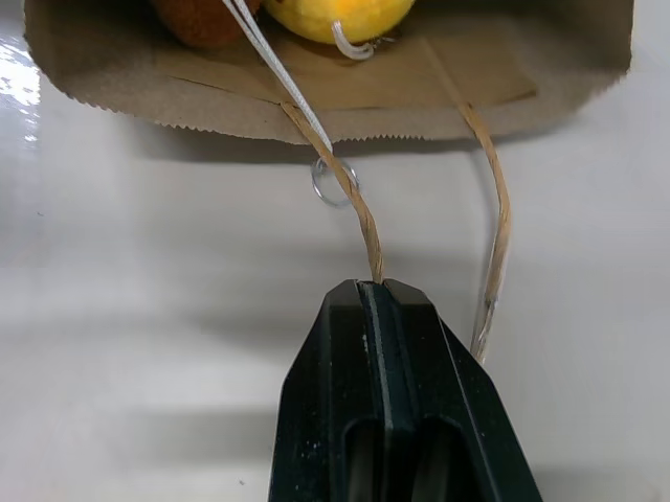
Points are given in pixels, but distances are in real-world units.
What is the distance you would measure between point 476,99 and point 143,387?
5.72 inches

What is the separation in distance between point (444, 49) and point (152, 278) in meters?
0.14

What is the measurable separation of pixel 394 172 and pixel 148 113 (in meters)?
0.08

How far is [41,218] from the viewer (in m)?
0.12

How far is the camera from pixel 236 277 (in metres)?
0.12

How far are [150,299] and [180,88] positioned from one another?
64 mm

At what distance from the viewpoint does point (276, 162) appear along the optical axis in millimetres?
140

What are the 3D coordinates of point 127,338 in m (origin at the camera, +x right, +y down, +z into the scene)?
(-0.056, 0.024, 0.113)

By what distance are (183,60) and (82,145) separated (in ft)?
0.14

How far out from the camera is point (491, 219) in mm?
147

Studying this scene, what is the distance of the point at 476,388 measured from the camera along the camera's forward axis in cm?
6.3

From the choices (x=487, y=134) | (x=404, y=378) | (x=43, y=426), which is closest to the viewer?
(x=404, y=378)

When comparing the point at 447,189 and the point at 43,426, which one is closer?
the point at 43,426

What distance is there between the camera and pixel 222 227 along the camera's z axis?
131mm

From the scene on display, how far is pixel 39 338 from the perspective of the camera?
0.11 meters

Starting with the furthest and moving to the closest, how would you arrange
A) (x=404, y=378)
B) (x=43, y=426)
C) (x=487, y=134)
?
(x=487, y=134)
(x=43, y=426)
(x=404, y=378)

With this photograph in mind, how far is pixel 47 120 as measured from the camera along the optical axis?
133 mm

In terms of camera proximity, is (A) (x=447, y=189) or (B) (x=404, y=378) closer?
(B) (x=404, y=378)

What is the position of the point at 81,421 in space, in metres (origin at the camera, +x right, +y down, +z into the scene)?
(-0.063, 0.044, 0.104)

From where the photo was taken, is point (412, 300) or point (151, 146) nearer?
point (412, 300)

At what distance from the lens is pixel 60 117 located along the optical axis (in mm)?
134

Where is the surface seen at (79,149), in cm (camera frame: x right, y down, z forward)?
(-8.0, -3.3, 13.1)

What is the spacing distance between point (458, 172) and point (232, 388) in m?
0.11
